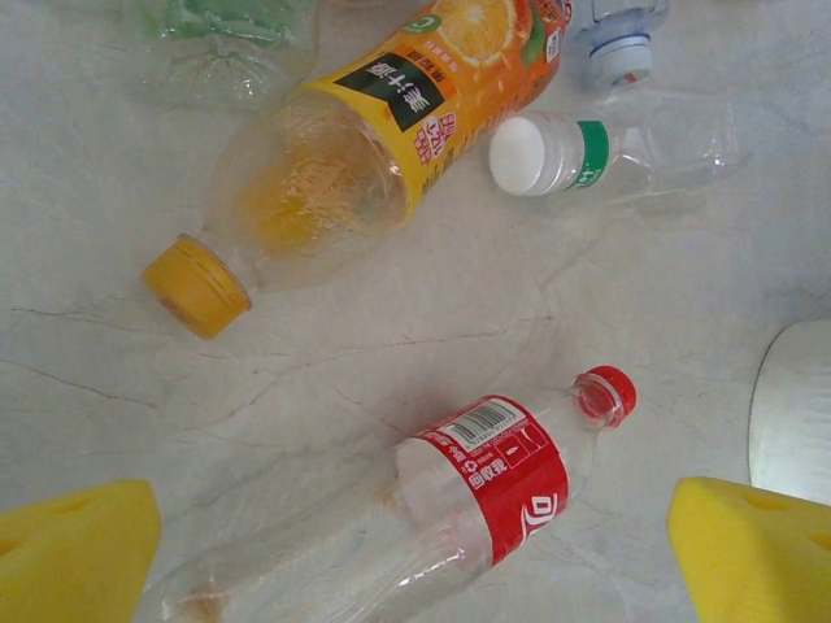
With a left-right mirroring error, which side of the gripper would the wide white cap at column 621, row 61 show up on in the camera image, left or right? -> Left.
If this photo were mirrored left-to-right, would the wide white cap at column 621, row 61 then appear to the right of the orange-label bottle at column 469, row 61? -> No.
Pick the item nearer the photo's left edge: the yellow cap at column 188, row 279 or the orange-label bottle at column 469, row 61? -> The yellow cap.
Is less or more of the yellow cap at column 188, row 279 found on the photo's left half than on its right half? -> More.
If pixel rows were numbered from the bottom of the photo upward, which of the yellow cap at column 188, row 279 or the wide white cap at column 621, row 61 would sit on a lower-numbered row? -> The yellow cap.
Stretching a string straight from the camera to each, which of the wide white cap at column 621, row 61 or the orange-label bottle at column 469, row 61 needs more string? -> The wide white cap.
